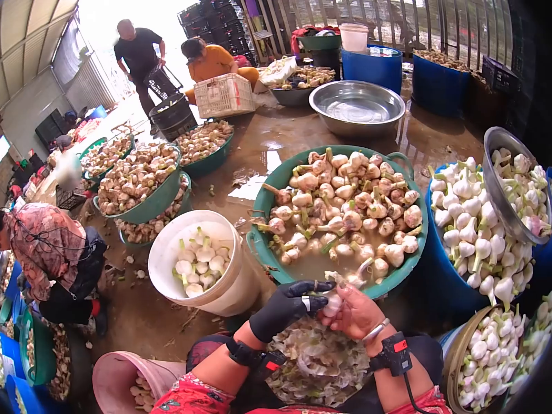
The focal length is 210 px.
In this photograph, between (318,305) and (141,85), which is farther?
(141,85)

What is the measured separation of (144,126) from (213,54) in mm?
1504

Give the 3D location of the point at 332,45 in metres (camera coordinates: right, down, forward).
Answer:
(0.623, -1.615, 1.636)

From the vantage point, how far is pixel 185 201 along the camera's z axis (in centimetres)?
100.7

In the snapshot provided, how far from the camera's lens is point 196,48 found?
4.102ft

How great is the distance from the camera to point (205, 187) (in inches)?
48.20

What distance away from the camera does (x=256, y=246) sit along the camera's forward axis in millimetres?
562

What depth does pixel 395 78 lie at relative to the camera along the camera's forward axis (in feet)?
4.375

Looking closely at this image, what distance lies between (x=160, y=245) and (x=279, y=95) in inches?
63.47

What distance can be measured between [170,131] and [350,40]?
66.77 inches

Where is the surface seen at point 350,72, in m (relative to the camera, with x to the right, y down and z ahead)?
(0.675, -1.154, 1.492)

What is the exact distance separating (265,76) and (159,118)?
994 mm

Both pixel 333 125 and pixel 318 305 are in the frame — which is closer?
pixel 318 305

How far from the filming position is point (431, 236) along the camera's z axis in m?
0.494

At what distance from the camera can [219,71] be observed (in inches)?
61.21

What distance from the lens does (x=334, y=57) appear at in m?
1.807

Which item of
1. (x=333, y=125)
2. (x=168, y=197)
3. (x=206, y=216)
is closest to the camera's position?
(x=206, y=216)

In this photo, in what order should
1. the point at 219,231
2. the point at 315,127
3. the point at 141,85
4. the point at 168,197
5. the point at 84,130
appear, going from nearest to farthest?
1. the point at 219,231
2. the point at 168,197
3. the point at 315,127
4. the point at 141,85
5. the point at 84,130

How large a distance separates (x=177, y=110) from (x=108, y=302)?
1443 millimetres

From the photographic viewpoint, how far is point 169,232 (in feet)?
2.162

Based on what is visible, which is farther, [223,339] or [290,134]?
[290,134]

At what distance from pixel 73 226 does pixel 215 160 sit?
992 mm

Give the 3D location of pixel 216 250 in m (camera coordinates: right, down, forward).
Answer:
(-0.218, 0.164, 0.758)
